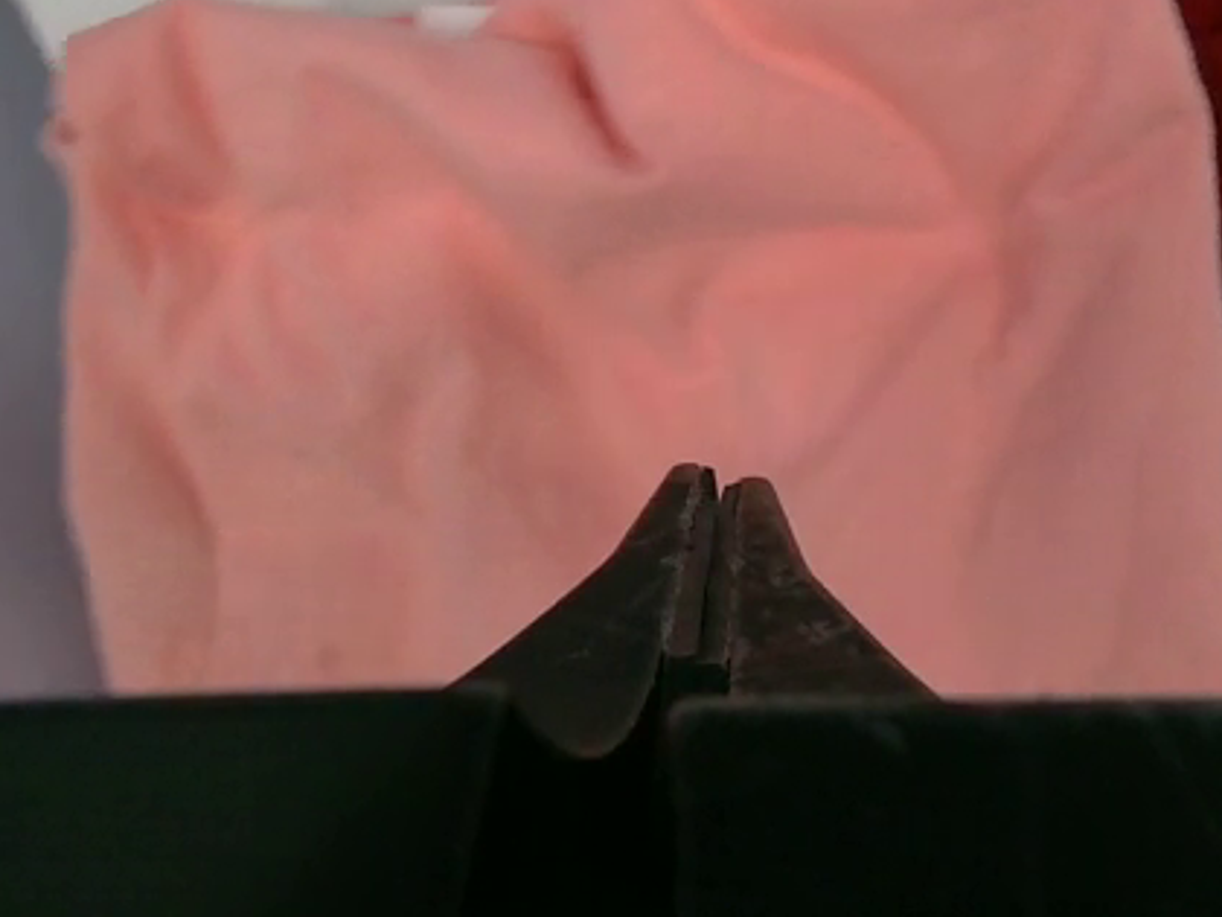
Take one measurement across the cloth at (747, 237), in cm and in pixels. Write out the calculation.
Physical size ≈ 25.0 cm
Edges: (70, 266), (1215, 218)
Apparent size = √((1215 - 70)² + (266 - 218)²) = 1146 px
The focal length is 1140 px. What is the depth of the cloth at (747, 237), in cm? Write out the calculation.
Distance from the camera = focal length × physical size / apparent size = 1140 × 25.0 / 1146 = 24.9 cm
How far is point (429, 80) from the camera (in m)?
0.24
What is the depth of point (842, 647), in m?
0.09
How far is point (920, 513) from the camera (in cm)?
24.5
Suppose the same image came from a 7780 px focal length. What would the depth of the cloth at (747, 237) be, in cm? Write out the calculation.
Distance from the camera = focal length × physical size / apparent size = 7780 × 25.0 / 1146 = 169.7 cm
